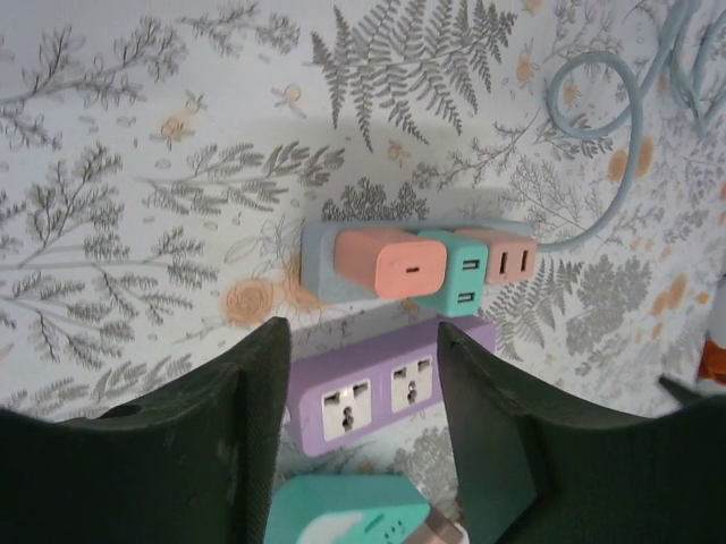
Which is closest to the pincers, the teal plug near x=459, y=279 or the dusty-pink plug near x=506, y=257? The teal plug is nearer.
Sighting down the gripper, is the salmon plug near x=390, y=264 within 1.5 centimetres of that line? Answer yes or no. no
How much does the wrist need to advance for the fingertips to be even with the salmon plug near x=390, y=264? Roughly 5.6 centimetres.
